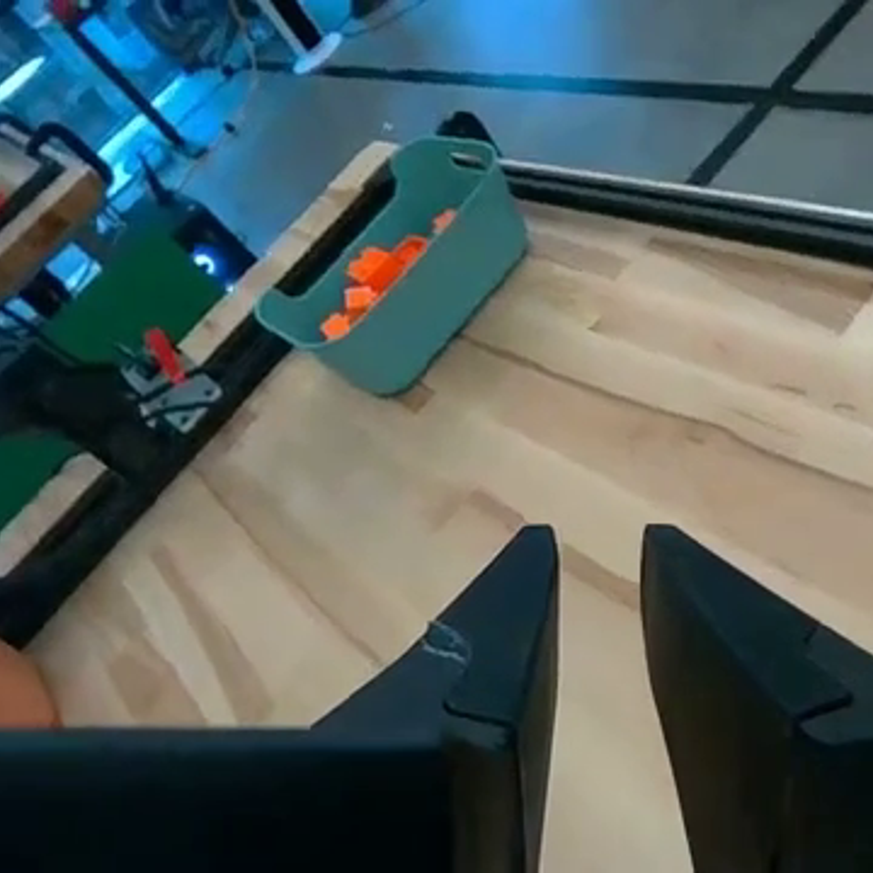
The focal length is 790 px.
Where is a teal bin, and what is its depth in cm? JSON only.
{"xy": [449, 178], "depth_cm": 65.9}
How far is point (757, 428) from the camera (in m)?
0.43
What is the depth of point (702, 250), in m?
0.53
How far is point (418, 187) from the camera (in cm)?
67.3
